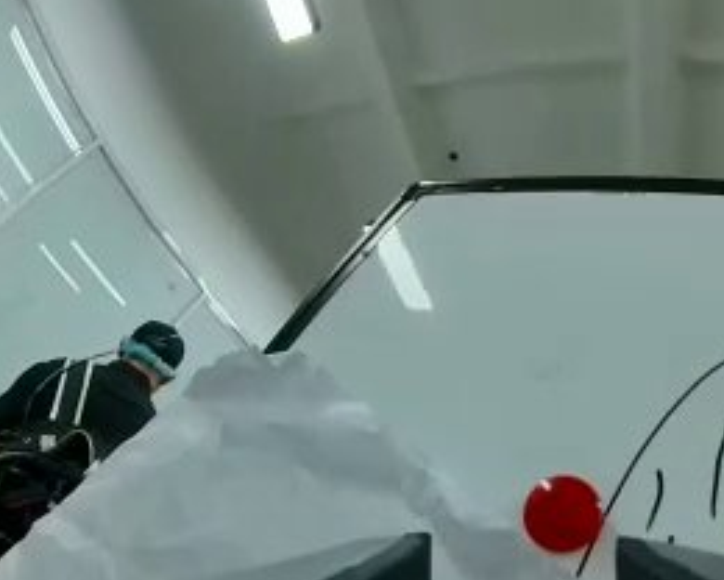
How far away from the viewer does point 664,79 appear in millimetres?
1716

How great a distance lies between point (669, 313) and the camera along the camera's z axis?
6.94 inches

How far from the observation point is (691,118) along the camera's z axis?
1.766 m

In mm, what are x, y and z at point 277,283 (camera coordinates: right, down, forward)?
(-713, -61, 3708)

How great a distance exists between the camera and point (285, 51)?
9.351 feet

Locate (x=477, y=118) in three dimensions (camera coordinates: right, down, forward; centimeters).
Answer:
(69.3, -113.3, 260.9)

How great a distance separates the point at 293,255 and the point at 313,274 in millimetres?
324

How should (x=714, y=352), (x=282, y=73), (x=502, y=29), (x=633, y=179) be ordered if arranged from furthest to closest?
(x=282, y=73) > (x=502, y=29) > (x=633, y=179) > (x=714, y=352)

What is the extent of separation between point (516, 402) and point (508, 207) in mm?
188

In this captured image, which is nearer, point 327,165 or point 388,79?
point 388,79

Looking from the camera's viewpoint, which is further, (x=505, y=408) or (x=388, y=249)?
(x=388, y=249)

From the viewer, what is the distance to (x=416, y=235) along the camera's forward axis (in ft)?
1.128

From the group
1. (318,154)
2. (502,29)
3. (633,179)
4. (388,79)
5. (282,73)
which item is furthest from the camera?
(318,154)

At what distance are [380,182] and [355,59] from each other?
2.925 feet

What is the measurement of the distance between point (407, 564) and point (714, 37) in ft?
8.321

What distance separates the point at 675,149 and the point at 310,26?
201.1cm

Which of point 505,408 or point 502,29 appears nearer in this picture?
point 505,408

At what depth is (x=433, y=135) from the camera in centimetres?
285.0

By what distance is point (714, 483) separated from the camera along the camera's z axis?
4.26 inches

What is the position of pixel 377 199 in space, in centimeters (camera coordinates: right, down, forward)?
(10.2, -69.9, 332.2)

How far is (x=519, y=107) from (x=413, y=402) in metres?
2.644

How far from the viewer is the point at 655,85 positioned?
1.760 m

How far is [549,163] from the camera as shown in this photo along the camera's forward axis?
251.5cm
